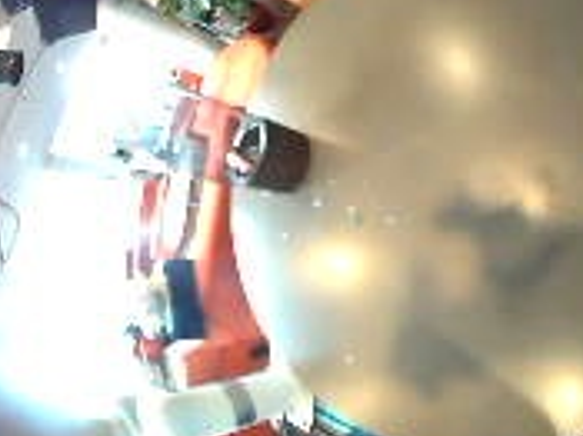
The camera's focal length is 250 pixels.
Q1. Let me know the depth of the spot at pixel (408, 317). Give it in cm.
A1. The depth is 25.4 cm.

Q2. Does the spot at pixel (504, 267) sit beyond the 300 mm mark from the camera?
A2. no

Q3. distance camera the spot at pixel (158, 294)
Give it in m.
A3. Around 1.212 m.

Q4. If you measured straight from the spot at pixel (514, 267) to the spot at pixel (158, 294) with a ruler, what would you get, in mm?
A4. About 1401 mm, straight-line.

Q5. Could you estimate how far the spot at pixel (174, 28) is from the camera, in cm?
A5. Looks like 212.8 cm.

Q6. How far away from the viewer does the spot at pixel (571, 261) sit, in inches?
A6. Looks like 5.0 in.

